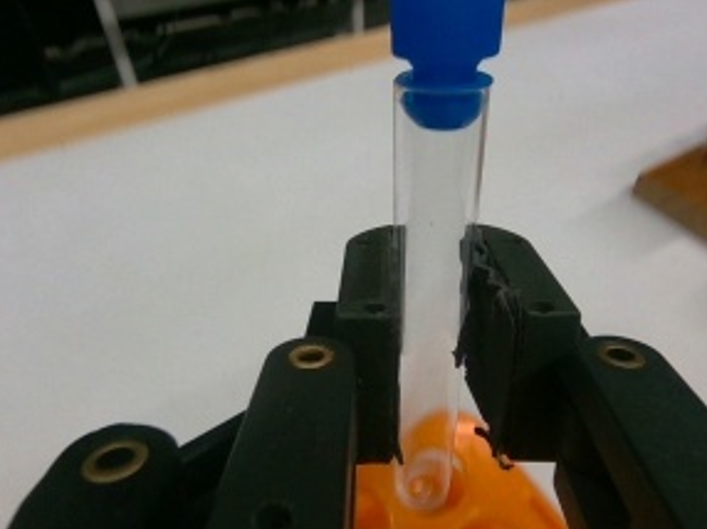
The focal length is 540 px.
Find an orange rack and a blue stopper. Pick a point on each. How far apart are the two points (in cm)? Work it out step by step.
Orange rack: at (453, 503), depth ≈ 12.7 cm
Blue stopper: at (448, 35), depth ≈ 6.2 cm
Offset in the image plane ≈ 8.5 cm
Depth offset = 12.7 - 6.2 = 6.5 cm
Straight-line distance = sqrt(offset in the image plane^2 + depth offset^2) = sqrt(8.5^2 + 6.5^2) = 10.7 cm
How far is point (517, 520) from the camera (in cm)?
12.4
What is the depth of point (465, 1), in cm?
5.9
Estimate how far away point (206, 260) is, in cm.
25.5
